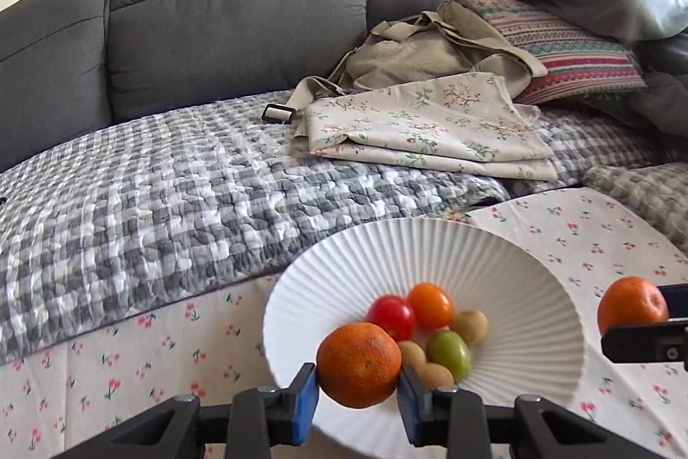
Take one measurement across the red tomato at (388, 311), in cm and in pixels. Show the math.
True size ≈ 3.2 cm
Edge pixels: (374, 301), (414, 329)
Size in pixels = √((414 - 374)² + (329 - 301)²) = 49 px
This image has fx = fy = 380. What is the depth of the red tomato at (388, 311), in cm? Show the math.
Distance = focal length · true size / size in pixels = 380 · 3.2 / 49 = 24.8 cm
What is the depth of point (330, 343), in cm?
14.1
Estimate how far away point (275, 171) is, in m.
0.367
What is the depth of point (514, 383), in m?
0.219
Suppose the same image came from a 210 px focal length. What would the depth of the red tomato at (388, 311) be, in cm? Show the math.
Distance = focal length · true size / size in pixels = 210 · 3.2 / 49 = 13.7 cm
